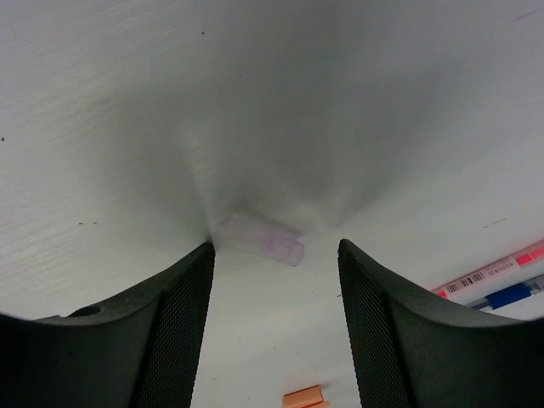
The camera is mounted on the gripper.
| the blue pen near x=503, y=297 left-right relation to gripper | Right |
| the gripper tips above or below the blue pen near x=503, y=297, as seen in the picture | Above |
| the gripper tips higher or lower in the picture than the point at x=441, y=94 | Lower |
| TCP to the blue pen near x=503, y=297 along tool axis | 2.6 cm |
